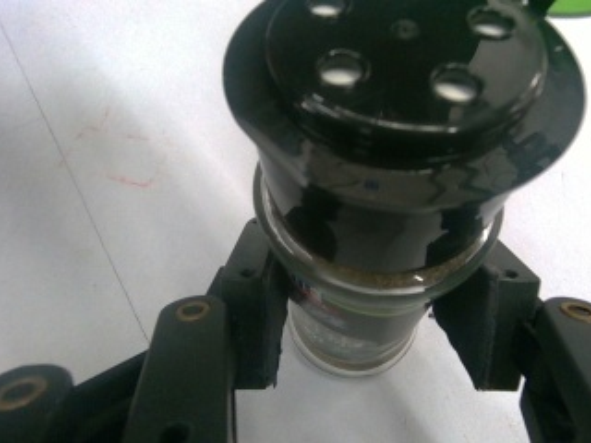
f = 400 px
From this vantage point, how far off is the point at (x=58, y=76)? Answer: Along the camera's viewing axis, the point at (x=58, y=76) is 7.9 inches out.
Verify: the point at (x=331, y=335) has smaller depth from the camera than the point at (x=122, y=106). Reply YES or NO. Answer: YES
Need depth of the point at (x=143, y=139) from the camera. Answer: The point at (x=143, y=139) is at a depth of 7.0 inches.
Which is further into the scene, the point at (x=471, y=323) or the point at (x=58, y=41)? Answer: When the point at (x=471, y=323) and the point at (x=58, y=41) are compared by camera distance, the farther is the point at (x=58, y=41).
